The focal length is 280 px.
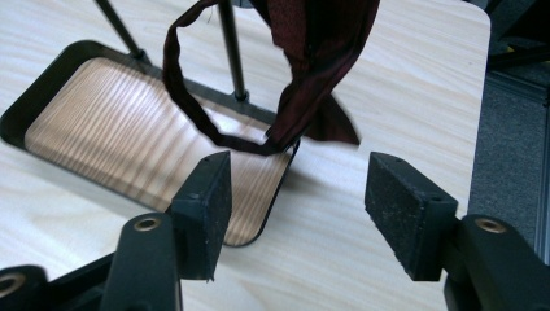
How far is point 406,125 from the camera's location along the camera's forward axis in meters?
0.25

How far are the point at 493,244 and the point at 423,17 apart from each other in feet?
1.01

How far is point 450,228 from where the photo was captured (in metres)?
0.07

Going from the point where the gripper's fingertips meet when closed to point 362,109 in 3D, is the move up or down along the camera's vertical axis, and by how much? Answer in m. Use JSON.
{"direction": "up", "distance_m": 0.047}

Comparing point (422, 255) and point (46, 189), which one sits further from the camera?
point (46, 189)

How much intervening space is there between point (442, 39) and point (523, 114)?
1.09 metres

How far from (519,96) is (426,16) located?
1117 mm

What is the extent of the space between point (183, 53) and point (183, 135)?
0.292 ft

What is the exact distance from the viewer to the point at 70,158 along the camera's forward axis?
0.21m

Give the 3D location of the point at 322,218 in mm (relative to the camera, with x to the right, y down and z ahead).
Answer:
(36, 48, 215)

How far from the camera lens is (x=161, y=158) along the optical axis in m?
0.22

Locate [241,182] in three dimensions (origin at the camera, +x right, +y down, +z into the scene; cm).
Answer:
(-2.5, 2.1, 21.6)

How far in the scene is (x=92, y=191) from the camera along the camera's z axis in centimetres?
21.5

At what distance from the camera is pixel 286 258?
0.670 feet

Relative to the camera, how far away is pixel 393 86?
263 millimetres

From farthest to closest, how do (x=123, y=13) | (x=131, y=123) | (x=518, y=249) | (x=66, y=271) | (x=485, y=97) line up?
(x=485, y=97), (x=123, y=13), (x=131, y=123), (x=66, y=271), (x=518, y=249)

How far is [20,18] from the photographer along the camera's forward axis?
0.882 ft

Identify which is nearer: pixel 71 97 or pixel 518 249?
pixel 518 249

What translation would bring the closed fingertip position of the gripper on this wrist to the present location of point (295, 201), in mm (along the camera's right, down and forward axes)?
(7, 29, 107)

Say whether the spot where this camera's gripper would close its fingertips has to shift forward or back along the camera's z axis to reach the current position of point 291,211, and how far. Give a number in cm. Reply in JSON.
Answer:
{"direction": "forward", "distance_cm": 10.4}

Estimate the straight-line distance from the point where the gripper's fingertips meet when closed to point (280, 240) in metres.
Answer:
0.11

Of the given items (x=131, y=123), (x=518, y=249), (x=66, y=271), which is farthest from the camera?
(x=131, y=123)

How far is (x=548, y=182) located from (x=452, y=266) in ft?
4.15

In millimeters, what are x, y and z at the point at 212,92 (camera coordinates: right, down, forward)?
(-50, -50, 224)

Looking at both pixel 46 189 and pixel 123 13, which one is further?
pixel 123 13

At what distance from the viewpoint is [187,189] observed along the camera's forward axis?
0.247 feet
